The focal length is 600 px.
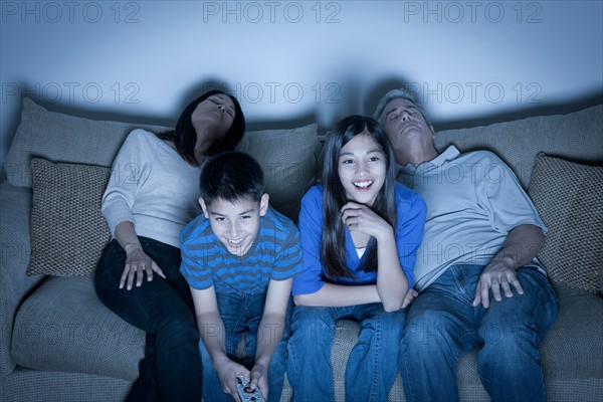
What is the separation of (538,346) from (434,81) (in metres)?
1.34

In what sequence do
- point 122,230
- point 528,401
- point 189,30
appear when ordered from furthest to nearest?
point 189,30 > point 122,230 > point 528,401

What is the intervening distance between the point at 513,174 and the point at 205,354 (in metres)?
1.23

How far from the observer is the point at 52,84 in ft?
9.02

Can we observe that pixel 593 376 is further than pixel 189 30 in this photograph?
No

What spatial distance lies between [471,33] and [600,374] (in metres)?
1.52

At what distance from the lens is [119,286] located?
1.90 meters

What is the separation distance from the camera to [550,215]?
6.81 feet

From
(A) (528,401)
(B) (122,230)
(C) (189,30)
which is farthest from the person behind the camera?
(C) (189,30)

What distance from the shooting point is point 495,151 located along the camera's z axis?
2.27 meters

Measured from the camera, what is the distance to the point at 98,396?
1.91 m

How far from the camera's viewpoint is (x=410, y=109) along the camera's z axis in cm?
225

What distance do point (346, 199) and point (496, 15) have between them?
1313mm

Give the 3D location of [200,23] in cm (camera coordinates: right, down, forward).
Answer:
(-45, -78, 264)

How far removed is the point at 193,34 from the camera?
265 cm

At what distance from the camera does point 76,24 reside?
2686 millimetres

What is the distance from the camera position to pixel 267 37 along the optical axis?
265 cm

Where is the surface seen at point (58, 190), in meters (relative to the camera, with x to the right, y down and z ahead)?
(-0.86, -0.04, 2.13)

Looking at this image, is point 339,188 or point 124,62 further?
point 124,62

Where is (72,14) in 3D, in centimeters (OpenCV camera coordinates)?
(-102, -83, 268)

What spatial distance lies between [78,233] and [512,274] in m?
1.46

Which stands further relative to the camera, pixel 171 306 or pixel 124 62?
pixel 124 62

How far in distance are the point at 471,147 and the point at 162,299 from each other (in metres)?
1.28
